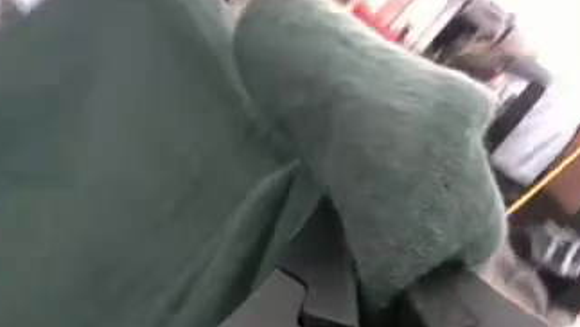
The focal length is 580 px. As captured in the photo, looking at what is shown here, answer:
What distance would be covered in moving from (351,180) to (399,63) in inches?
0.93

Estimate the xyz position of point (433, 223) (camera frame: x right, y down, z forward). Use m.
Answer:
(0.020, 0.008, 0.083)

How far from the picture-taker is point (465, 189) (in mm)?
85

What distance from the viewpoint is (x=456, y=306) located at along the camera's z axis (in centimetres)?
6.6

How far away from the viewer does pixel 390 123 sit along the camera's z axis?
0.301 ft

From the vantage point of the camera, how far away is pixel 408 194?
86 mm

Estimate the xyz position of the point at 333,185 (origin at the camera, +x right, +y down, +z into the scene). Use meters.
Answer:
(0.007, 0.004, 0.096)

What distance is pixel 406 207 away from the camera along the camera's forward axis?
0.09 meters

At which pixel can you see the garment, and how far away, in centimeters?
(406,238), 8.4 centimeters

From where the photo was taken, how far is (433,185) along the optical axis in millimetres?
86

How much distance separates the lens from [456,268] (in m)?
0.08

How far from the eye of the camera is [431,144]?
0.290 ft
